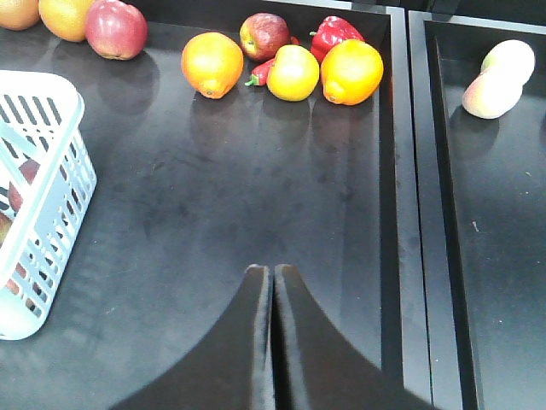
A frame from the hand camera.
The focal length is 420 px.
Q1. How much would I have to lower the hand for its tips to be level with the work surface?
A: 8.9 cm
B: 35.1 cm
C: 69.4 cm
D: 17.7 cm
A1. B: 35.1 cm

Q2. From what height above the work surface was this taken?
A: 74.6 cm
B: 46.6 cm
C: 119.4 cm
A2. B: 46.6 cm

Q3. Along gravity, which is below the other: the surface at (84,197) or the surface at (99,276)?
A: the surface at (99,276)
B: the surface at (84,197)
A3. A: the surface at (99,276)

